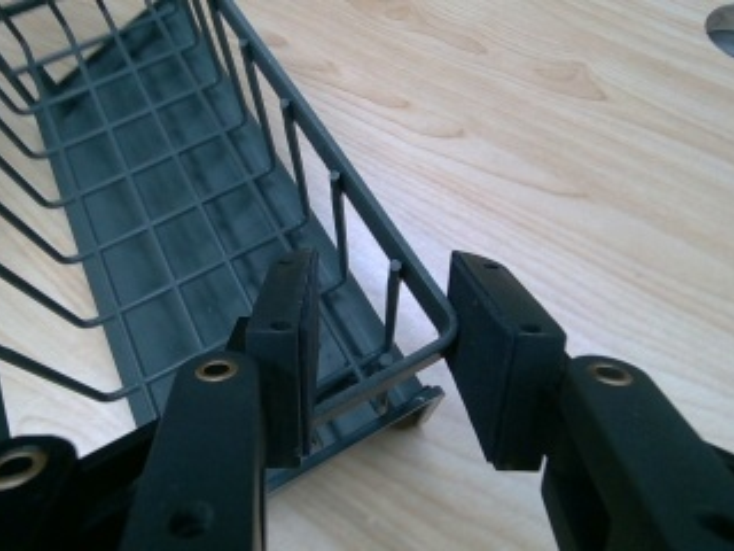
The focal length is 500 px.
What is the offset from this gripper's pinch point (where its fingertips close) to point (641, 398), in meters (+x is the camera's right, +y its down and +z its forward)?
(0.031, 0.009, -0.048)

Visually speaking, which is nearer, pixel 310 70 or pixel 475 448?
pixel 475 448

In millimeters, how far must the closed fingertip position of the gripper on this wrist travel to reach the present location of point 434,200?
129

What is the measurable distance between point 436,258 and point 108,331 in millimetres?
142

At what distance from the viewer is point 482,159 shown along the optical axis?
243 millimetres

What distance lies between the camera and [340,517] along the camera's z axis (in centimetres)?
17.3

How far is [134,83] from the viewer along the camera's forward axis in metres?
0.230

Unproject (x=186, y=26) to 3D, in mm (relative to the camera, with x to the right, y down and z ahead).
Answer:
(-90, -125, 244)

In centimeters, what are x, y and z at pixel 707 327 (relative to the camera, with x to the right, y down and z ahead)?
(13.5, 2.1, 20.3)

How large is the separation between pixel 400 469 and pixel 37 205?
0.209m

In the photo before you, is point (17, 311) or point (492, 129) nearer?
point (17, 311)

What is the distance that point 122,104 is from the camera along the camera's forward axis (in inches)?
8.92

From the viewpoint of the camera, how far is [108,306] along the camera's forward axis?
0.662 feet

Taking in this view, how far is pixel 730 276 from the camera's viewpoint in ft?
0.701

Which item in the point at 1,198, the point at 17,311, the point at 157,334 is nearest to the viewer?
the point at 157,334

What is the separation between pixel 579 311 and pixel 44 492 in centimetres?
19.7

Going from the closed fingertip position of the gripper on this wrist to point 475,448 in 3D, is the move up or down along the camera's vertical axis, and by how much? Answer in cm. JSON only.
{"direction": "down", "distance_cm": 5.7}

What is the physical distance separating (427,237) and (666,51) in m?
0.177

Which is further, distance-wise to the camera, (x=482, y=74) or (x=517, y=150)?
(x=482, y=74)

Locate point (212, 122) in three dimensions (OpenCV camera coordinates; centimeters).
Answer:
(-6.9, -6.8, 21.8)

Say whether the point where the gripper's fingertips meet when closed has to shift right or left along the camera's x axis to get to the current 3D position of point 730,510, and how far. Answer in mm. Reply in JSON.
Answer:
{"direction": "right", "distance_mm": 31}

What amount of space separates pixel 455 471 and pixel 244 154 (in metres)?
0.151

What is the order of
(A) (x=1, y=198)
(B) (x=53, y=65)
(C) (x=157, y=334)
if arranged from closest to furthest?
(C) (x=157, y=334) → (A) (x=1, y=198) → (B) (x=53, y=65)

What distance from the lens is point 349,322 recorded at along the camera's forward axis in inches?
7.12

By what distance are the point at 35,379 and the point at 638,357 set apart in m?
0.241

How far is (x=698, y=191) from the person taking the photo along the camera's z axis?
0.233m

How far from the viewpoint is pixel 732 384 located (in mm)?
193
